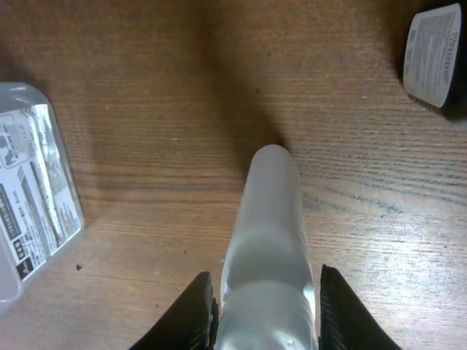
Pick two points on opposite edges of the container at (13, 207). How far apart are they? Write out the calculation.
Actual size ≈ 12.4 cm
Edges: (14, 83), (14, 301)
Size in pixels = 301 - 83 = 218 px
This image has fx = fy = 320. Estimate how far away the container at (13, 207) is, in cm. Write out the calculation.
Distance from the camera = focal length * actual size / size in pixels = 320 * 12.4 / 218 = 18.2 cm
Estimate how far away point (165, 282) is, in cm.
24.9
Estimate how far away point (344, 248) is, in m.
0.21
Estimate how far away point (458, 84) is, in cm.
10.3
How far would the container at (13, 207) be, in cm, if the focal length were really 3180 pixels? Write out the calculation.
Distance from the camera = focal length * actual size / size in pixels = 3180 * 12.4 / 218 = 180.9 cm
